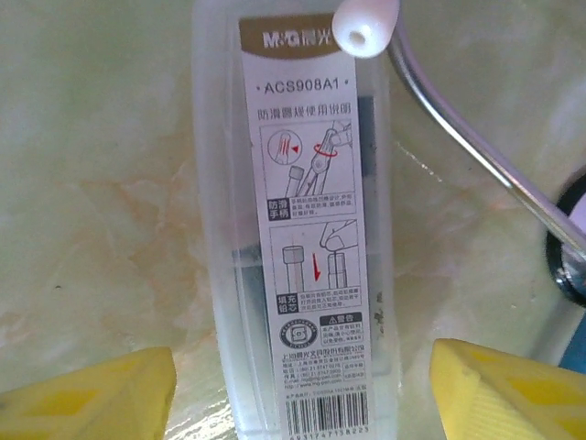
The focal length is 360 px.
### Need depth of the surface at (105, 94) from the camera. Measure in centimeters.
9 cm

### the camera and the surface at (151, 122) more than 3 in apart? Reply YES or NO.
YES

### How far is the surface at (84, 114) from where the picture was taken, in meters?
0.09 m

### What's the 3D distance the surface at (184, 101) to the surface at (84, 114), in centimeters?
3 cm

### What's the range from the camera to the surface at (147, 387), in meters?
0.08 m

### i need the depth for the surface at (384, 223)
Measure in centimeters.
8 cm

